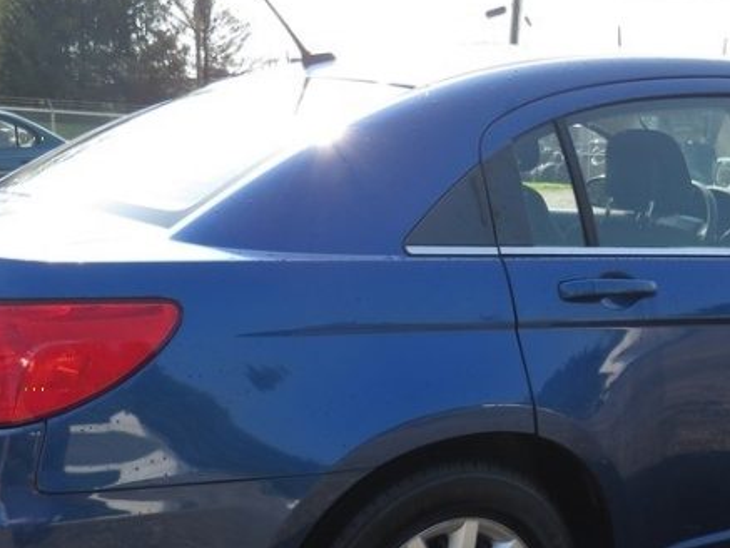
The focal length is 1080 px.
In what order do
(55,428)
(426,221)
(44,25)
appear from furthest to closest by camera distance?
(44,25)
(426,221)
(55,428)

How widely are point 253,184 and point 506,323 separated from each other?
608mm

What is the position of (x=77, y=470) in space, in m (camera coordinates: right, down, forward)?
(-0.51, 0.35, 1.97)

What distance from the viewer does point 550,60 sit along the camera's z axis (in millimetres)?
2772

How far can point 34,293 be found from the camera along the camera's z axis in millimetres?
2031

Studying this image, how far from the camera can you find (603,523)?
8.39ft

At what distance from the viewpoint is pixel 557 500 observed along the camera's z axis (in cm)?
255

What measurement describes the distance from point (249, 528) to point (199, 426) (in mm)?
222

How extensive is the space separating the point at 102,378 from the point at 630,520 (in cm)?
131

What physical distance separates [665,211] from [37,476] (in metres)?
1.70

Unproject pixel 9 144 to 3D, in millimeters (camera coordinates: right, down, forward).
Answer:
(-3976, -1415, 13095)

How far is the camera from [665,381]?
2541 mm

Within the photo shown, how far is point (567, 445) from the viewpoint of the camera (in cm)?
240

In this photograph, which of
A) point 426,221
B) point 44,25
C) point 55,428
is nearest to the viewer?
point 55,428

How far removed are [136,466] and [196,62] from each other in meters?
55.1

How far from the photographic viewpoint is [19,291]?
2.03m

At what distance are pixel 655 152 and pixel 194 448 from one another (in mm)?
1531

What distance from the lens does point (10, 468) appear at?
1.95m

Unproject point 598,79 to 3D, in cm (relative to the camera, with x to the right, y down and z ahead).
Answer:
(59, -49, 276)

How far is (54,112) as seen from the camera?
28.8 m

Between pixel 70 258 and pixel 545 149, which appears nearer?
pixel 70 258

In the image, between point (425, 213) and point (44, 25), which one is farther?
point (44, 25)
